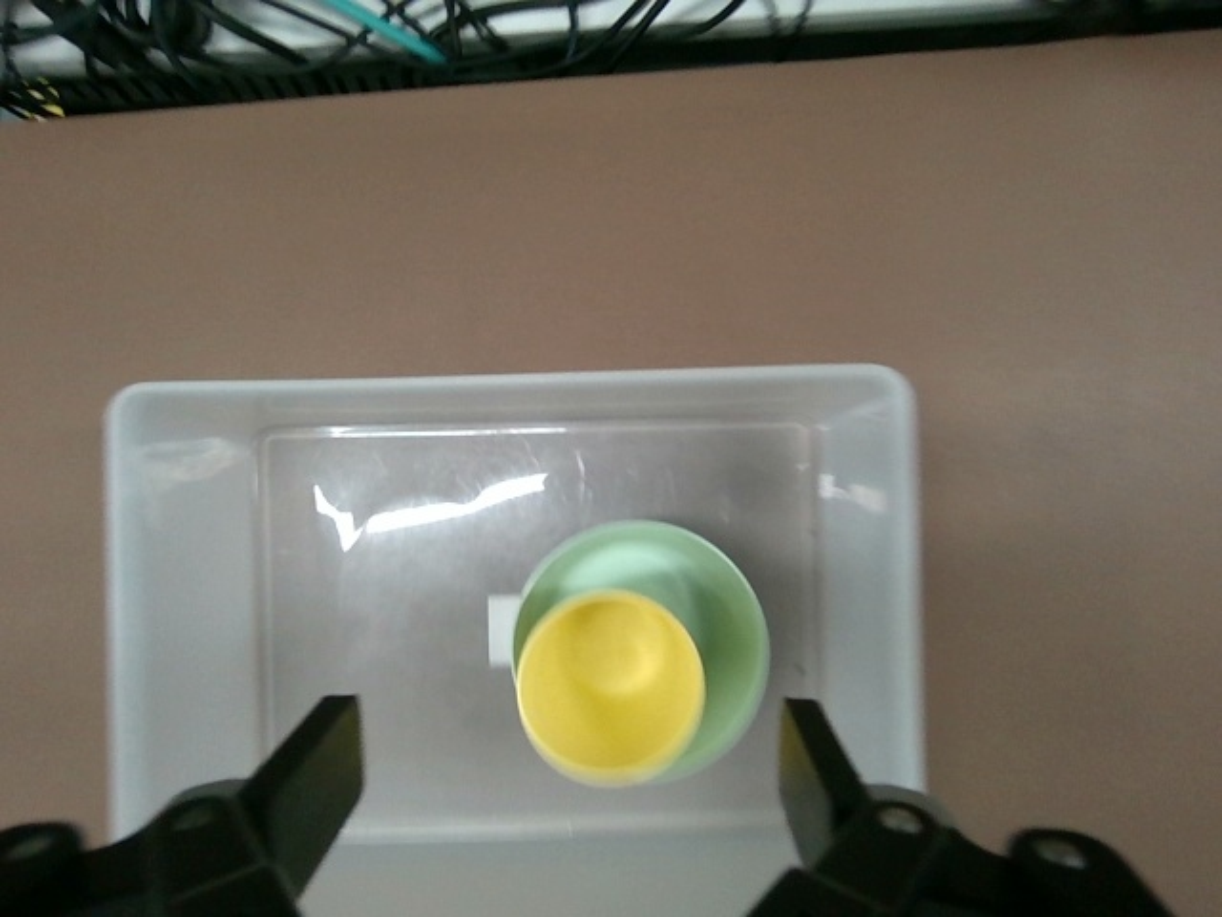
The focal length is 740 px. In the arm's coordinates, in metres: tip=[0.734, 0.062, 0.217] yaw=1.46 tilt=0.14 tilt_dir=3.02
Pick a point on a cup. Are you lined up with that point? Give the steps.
Cup: pixel (611, 684)
Spot straight below the gripper: (593, 634)
Offset right in the image ~ 0.008 m
Offset up in the image ~ -0.022 m
Image right, in the arm's axes = (cos(yaw), sin(yaw)) = (cos(1.46), sin(1.46)) = (0.111, 0.994)
Image up, in the arm's axes = (-sin(yaw), cos(yaw)) = (-0.994, 0.111)
Move = offset right * image right + offset up * image up = 0.008 * (0.111, 0.994) + (-0.022) * (-0.994, 0.111) = (0.023, 0.006) m
New position = tip + move = (0.734, 0.062) + (0.023, 0.006) = (0.757, 0.068) m
Distance to move = sqrt(0.023**2 + 0.006**2) = 0.024 m
Lined up (within 0.02 m)? 0.024 >= 0.02, so no
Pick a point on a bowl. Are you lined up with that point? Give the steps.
Bowl: pixel (736, 612)
Spot straight below the gripper: (593, 634)
Offset right in the image ~ 0.065 m
Offset up in the image ~ 0.004 m
Image right, in the arm's axes = (cos(yaw), sin(yaw)) = (cos(1.46), sin(1.46)) = (0.111, 0.994)
Image up, in the arm's axes = (-sin(yaw), cos(yaw)) = (-0.994, 0.111)
Move = offset right * image right + offset up * image up = 0.065 * (0.111, 0.994) + 0.004 * (-0.994, 0.111) = (0.003, 0.065) m
New position = tip + move = (0.734, 0.062) + (0.003, 0.065) = (0.737, 0.127) m
Distance to move = sqrt(0.003**2 + 0.065**2) = 0.065 m
Lined up (within 0.02 m)? 0.065 >= 0.02, so no
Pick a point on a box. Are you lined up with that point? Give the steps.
Box: pixel (506, 383)
Spot straight below the gripper: (593, 634)
Offset right in the image ~ -0.032 m
Offset up in the image ~ 0.102 m
Image right, in the arm's axes = (cos(yaw), sin(yaw)) = (cos(1.46), sin(1.46)) = (0.111, 0.994)
Image up, in the arm's axes = (-sin(yaw), cos(yaw)) = (-0.994, 0.111)
Move = offset right * image right + offset up * image up = -0.032 * (0.111, 0.994) + 0.102 * (-0.994, 0.111) = (-0.105, -0.020) m
New position = tip + move = (0.734, 0.062) + (-0.105, -0.020) = (0.629, 0.042) m
Distance to move = sqrt((-0.105)**2 + (-0.020)**2) = 0.107 m
Lined up (within 0.02 m)? 0.107 >= 0.02, so no
